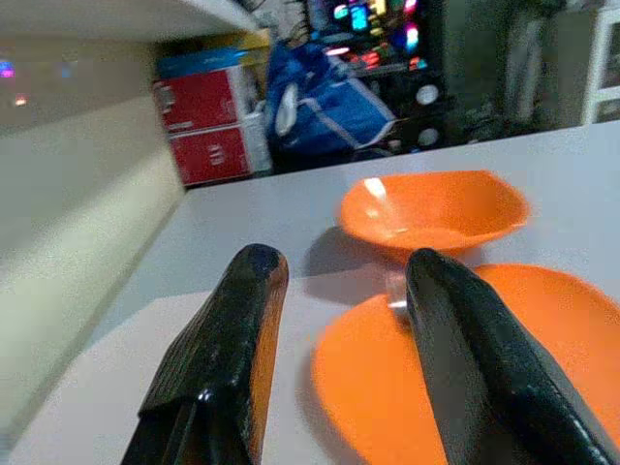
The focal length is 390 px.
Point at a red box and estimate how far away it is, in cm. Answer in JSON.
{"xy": [209, 154], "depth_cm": 80.7}
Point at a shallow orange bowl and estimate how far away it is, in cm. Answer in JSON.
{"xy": [449, 212], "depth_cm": 45.6}
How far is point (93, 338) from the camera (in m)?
0.39
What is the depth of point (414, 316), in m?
0.10
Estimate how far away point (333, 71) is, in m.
0.87
